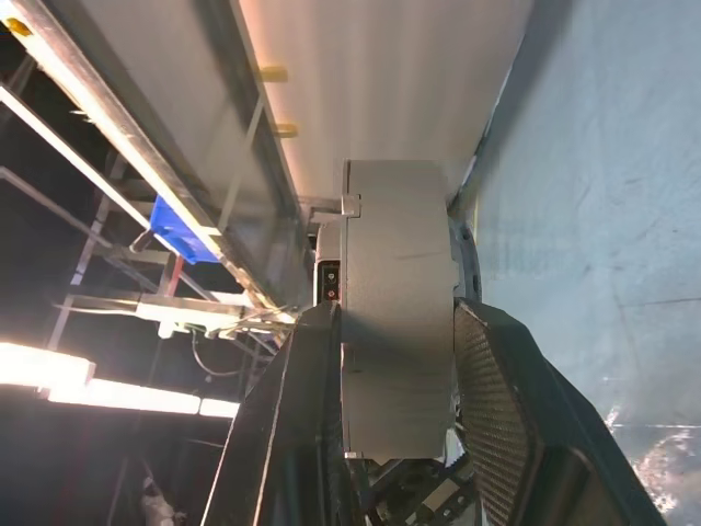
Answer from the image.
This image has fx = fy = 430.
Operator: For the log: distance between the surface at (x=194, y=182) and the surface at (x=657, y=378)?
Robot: 524 millimetres
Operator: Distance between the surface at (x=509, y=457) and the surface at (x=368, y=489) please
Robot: 127 millimetres
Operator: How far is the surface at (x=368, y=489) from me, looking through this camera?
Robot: 176 millimetres
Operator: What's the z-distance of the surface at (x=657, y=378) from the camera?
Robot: 246 millimetres
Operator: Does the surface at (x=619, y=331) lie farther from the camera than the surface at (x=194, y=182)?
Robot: no
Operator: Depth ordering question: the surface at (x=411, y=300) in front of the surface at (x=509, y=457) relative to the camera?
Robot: no
